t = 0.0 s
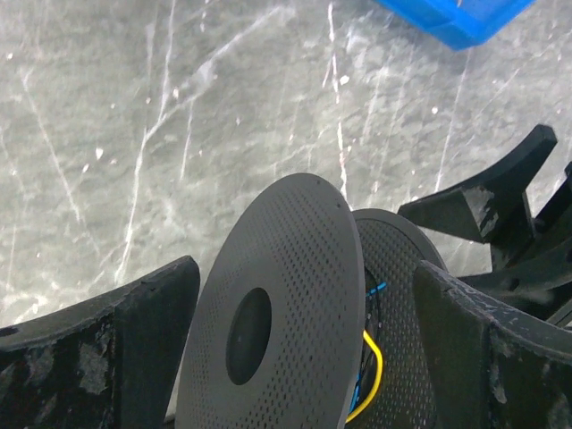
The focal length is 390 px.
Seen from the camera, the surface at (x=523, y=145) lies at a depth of 24.9 centimeters.
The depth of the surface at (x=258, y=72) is 30.8 centimeters.
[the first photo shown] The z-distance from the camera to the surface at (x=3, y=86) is 24.8 centimeters.
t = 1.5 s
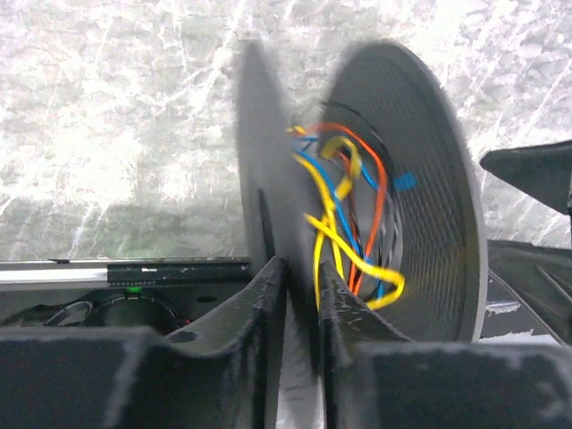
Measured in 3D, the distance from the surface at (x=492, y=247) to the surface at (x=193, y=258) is 22.3 centimeters.
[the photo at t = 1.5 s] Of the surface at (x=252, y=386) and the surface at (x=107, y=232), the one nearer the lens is the surface at (x=252, y=386).
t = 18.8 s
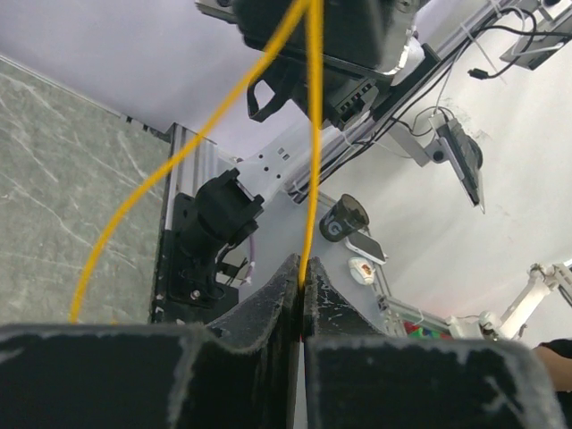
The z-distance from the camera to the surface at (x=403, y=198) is 131.5 centimeters.
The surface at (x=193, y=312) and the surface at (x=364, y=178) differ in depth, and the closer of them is the surface at (x=193, y=312).
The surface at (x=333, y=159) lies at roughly 83.1 centimeters from the camera.
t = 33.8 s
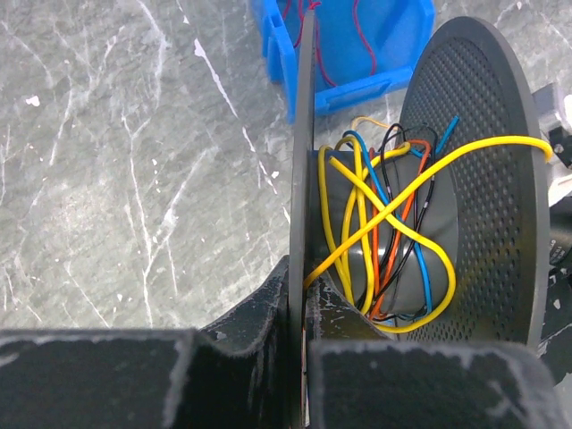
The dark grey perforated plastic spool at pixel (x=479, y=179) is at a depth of 12.8 centimeters.
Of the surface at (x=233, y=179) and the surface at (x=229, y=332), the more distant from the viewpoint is the surface at (x=233, y=179).
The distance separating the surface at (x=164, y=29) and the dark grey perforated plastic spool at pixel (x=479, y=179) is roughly 41.8 centimeters.
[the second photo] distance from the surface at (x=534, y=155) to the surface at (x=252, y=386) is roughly 24.6 centimeters
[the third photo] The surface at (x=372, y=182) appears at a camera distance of 121.8 centimeters.
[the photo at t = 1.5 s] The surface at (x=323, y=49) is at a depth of 28.0 centimeters.
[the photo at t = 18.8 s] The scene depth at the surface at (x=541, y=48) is 54.9 centimeters.
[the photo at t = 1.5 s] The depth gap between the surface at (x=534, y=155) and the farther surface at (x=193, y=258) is 8.6 centimeters.
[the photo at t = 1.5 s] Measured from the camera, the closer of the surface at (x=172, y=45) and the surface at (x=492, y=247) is the surface at (x=492, y=247).
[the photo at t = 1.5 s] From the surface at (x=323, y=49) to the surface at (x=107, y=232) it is 20.7 centimeters.
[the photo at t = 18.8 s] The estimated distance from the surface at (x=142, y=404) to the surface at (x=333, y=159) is 81.9 centimeters.
